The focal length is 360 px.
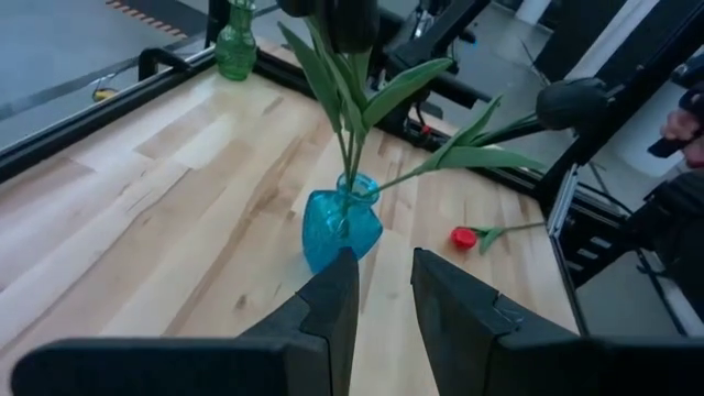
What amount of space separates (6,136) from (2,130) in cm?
5.2

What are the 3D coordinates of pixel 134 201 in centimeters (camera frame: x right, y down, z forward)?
(-25.4, 0.0, 40.8)

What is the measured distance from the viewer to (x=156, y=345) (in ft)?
0.115

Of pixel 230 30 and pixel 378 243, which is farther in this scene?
pixel 230 30

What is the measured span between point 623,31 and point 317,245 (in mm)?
5069

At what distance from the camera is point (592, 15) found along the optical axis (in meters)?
4.388

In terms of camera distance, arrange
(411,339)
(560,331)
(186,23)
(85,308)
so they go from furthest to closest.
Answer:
(186,23) → (411,339) → (85,308) → (560,331)

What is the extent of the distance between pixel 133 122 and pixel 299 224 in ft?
0.921

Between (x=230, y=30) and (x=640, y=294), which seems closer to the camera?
(x=230, y=30)

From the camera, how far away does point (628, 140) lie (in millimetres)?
3661

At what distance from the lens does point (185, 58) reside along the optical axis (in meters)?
0.634

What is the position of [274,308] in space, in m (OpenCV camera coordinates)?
(-0.085, 0.113, 0.376)

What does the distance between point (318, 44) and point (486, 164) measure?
0.529 ft

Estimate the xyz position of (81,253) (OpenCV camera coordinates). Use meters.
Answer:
(-0.267, 0.051, 0.344)

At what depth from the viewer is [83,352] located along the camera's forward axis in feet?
0.115

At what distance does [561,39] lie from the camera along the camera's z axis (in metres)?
4.844

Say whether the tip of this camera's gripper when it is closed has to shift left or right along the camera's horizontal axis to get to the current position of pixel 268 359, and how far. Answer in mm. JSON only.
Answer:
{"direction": "left", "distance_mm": 19}

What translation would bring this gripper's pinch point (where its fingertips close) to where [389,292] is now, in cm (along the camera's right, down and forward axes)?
(3.4, 9.5, 33.8)

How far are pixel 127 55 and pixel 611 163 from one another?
442.6cm

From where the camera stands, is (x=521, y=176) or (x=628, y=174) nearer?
(x=521, y=176)

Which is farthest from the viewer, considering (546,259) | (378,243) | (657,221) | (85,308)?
(657,221)

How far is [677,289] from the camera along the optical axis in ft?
7.820

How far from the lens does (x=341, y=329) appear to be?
0.227ft

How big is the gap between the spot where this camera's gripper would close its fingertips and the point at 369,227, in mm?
273

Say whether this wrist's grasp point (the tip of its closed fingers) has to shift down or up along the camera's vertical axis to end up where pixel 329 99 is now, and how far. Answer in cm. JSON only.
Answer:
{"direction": "up", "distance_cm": 10.4}

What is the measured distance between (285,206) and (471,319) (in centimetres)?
44.1

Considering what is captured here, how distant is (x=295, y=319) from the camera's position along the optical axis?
6.4cm
